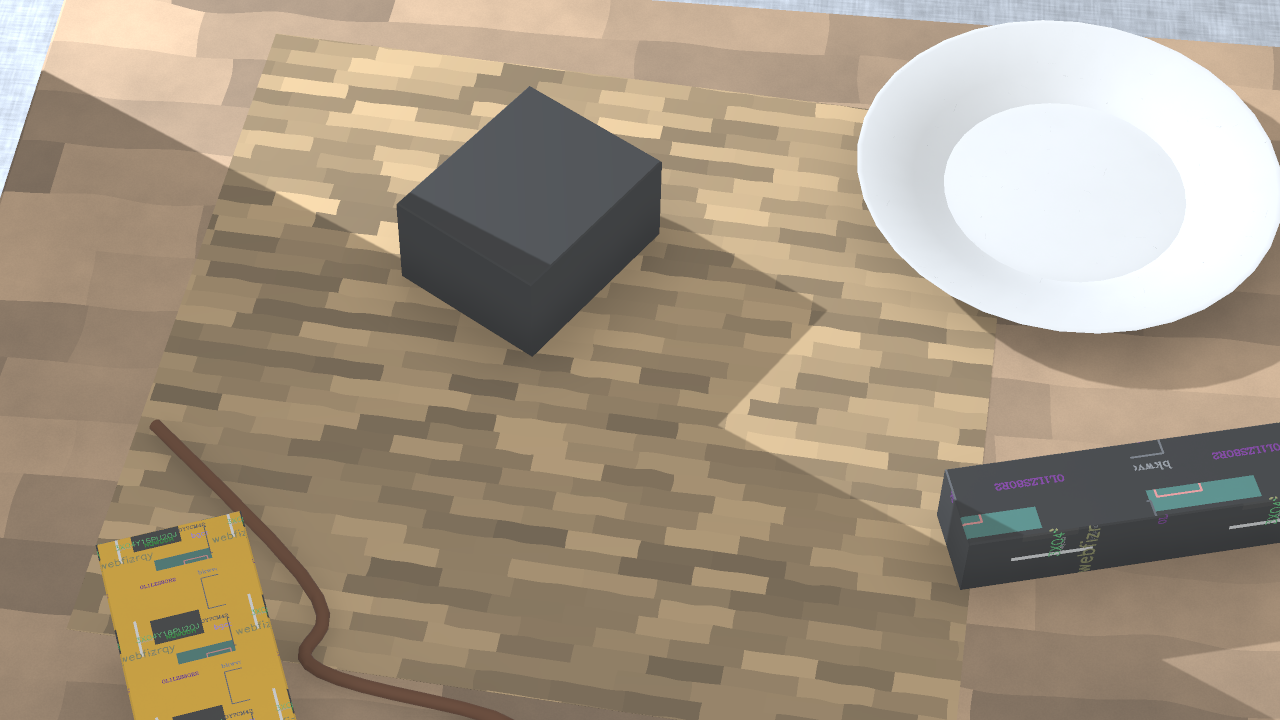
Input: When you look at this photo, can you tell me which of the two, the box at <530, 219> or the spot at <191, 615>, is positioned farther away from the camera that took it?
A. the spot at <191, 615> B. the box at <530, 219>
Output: B
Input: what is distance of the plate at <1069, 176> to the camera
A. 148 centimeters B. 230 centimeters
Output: A
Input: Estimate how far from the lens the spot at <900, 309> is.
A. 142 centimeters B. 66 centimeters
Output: A
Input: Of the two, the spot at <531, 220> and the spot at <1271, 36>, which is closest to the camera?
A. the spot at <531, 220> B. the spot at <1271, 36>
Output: A
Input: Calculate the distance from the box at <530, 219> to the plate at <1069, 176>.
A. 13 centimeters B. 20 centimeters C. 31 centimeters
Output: C
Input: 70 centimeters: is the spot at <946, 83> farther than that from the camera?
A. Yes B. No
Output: A
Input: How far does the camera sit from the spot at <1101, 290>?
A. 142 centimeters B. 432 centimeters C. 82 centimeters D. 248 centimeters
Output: A
